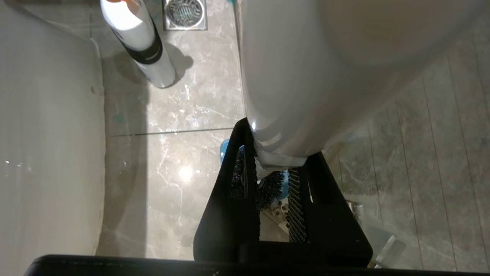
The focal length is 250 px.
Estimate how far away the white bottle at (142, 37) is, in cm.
37.8
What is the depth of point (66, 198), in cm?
41.4
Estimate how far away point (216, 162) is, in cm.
54.1
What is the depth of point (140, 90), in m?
0.56
